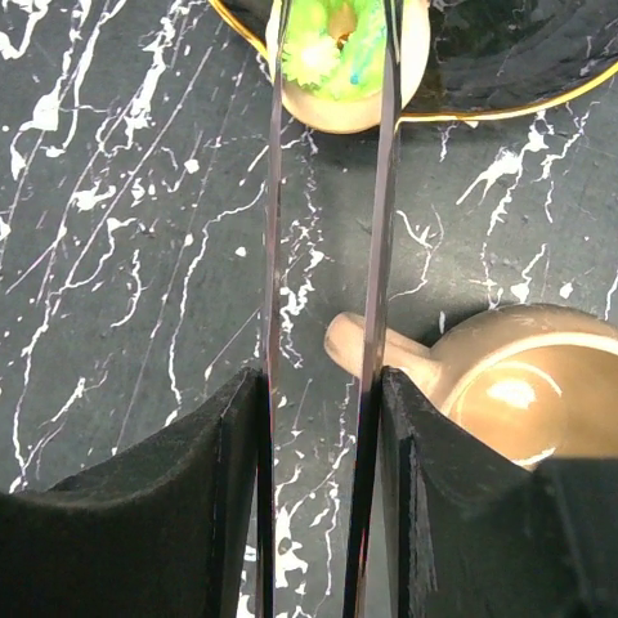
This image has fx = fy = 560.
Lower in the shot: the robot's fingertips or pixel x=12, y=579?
Pixel x=12, y=579.
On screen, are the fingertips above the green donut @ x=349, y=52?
No.
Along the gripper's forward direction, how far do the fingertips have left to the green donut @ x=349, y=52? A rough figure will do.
~4 inches.
